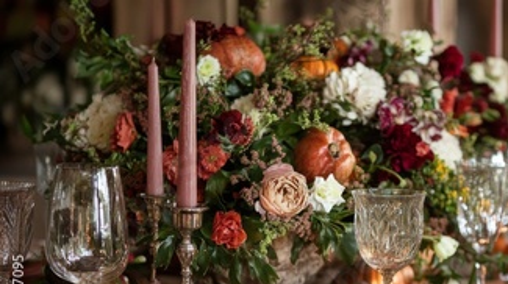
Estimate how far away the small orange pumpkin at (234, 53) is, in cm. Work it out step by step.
Edges: (209, 53), (263, 53)
Actual size: about 7.9 cm
Size in pixels = 263 - 209 = 54 px
Focal length: about 1150 px
Distance from the camera = focal length * actual size / size in pixels = 1150 * 7.9 / 54 = 168.2 cm
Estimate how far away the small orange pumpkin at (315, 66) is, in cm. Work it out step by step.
Edges: (293, 67), (339, 67)
Actual size: about 7.1 cm
Size in pixels = 339 - 293 = 46 px
Distance from the camera = focal length * actual size / size in pixels = 1150 * 7.1 / 46 = 177.5 cm
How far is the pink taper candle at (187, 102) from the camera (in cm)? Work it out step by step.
Edges: (187, 20), (186, 207)
Actual size: about 22.4 cm
Size in pixels = sqrt((187 - 186)^2 + (207 - 20)^2) = 187 px
Distance from the camera = focal length * actual size / size in pixels = 1150 * 22.4 / 187 = 137.8 cm
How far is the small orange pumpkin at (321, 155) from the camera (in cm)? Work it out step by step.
Edges: (294, 156), (355, 156)
Actual size: about 8.6 cm
Size in pixels = 355 - 294 = 61 px
Distance from the camera = focal length * actual size / size in pixels = 1150 * 8.6 / 61 = 162.1 cm
